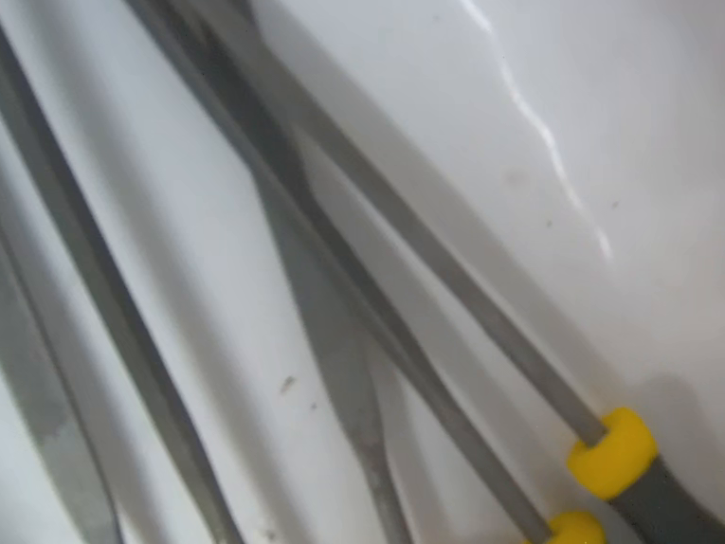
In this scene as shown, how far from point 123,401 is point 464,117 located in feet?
0.197

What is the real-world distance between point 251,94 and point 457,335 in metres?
0.041

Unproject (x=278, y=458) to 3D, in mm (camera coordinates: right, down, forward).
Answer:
(-12, 26, 94)

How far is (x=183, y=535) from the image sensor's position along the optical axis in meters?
0.095

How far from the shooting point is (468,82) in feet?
0.293

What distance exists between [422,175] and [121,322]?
45 millimetres

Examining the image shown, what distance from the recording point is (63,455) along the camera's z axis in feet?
0.309

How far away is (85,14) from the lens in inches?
3.65

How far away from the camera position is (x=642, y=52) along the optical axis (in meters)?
0.089

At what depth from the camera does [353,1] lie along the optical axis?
0.091 meters

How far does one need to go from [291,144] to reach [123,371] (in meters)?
0.038

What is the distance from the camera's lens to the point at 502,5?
8.9 centimetres

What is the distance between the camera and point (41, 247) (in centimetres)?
9.4

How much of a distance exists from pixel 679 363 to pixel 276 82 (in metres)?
0.068

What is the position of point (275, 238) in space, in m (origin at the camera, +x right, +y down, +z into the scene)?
(-0.011, -0.003, 0.092)

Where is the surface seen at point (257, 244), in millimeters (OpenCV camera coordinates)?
(-14, -3, 93)

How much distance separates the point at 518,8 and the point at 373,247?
35mm

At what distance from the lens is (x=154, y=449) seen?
0.094 metres
